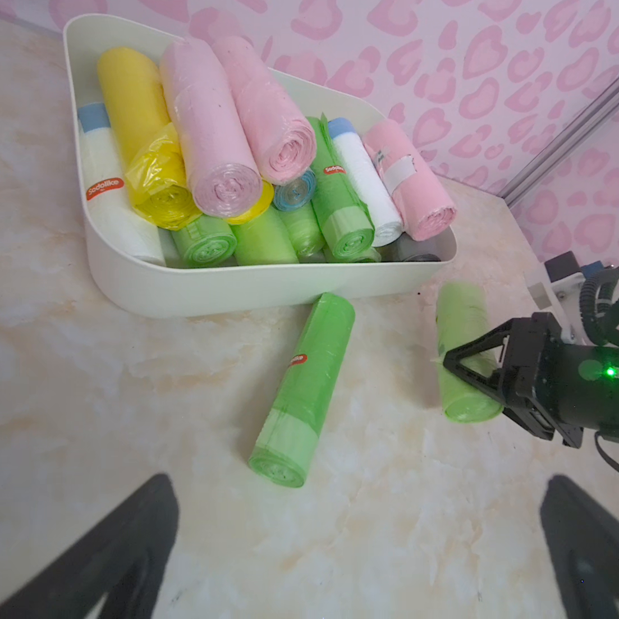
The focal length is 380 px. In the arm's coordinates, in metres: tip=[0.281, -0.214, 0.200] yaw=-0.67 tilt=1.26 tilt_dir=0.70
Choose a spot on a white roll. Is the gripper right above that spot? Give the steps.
White roll: pixel (111, 202)
Going straight down, the gripper lands at: (183, 576)
Error right in the image: about -0.118 m
Error up in the image: about 0.194 m
Image right, in the arm's axes = (cos(yaw), sin(yaw)) = (cos(-0.67), sin(-0.67)) = (0.784, -0.621)
Image up, in the arm's axes = (-sin(yaw), cos(yaw)) = (0.621, 0.784)
Move = error right * image right + error up * image up = -0.118 * (0.784, -0.621) + 0.194 * (0.621, 0.784) = (0.028, 0.225) m
Goal = tip + move = (0.281, -0.214) + (0.028, 0.225) = (0.309, 0.011) m
Length of the move = sqrt(0.028^2 + 0.225^2) = 0.227 m
Lined up (within 0.02 m)? 0.227 >= 0.02, so no
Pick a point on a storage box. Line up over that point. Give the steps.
Storage box: pixel (240, 289)
Going straight down, the gripper lands at: (183, 576)
Error right in the image: about -0.017 m, after correcting for the viewing angle (in raw pixels, the point is right of the landing spot)
Error up in the image: about 0.157 m
Image right, in the arm's axes = (cos(yaw), sin(yaw)) = (cos(-0.67), sin(-0.67)) = (0.784, -0.621)
Image up, in the arm's axes = (-sin(yaw), cos(yaw)) = (0.621, 0.784)
Move = error right * image right + error up * image up = -0.017 * (0.784, -0.621) + 0.157 * (0.621, 0.784) = (0.084, 0.134) m
Goal = tip + move = (0.281, -0.214) + (0.084, 0.134) = (0.365, -0.080) m
Length of the move = sqrt(0.084^2 + 0.134^2) = 0.158 m
Lined up before moving (within 0.02 m)? 0.158 >= 0.02, so no
